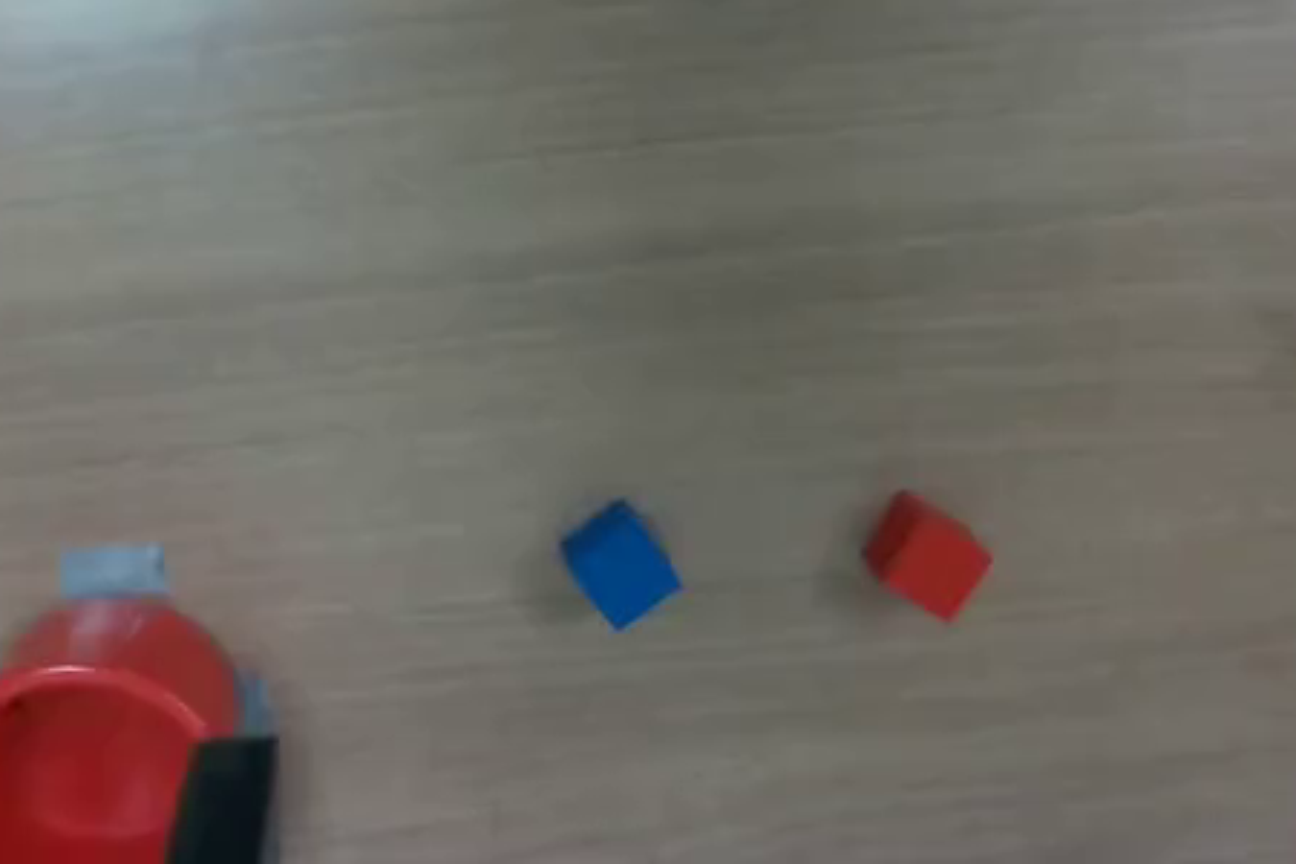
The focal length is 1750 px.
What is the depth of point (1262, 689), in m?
0.57
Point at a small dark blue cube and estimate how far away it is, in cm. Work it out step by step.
Pixel: (620, 563)
Endpoints: (589, 523), (653, 608)
Span in pixels = sqrt((653 - 589)^2 + (608 - 523)^2) = 106 px
Physical span: about 3.2 cm
Distance = focal length * physical span / span in pixels = 1750 * 3.2 / 106 = 52.8 cm
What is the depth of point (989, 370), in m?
0.56
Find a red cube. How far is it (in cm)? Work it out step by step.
Pixel: (920, 548)
Endpoints: (903, 596), (950, 517)
Span in pixels = sqrt((950 - 903)^2 + (596 - 517)^2) = 92 px
Physical span: about 2.8 cm
Distance = focal length * physical span / span in pixels = 1750 * 2.8 / 92 = 53.3 cm
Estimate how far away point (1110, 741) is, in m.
0.57
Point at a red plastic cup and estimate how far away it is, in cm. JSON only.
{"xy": [56, 764], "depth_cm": 56.1}
